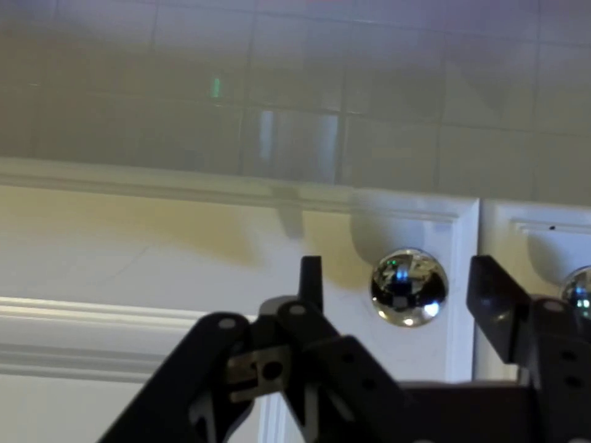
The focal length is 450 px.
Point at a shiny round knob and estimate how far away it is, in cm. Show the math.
Location: (409, 283)
Edges: (409, 248), (409, 327)
Size in the image = 327 − 248 = 79 px
Actual size ≈ 3.3 cm
Distance from the camera = focal length × actual size ÷ size in the image = 450 × 3.3 ÷ 79 = 18.8 cm
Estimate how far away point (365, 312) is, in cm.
20.1
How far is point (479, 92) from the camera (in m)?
0.553
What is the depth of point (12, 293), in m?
0.200
